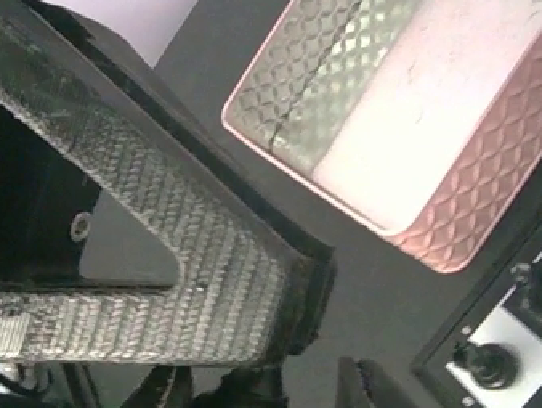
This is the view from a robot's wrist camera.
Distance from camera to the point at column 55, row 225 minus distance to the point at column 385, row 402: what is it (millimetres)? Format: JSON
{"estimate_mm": 46}
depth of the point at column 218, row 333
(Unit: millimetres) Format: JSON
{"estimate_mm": 81}
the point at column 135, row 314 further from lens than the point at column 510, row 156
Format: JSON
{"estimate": false}
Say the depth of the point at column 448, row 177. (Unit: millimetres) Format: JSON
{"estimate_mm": 256}
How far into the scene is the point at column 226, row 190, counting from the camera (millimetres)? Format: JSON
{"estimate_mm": 85}
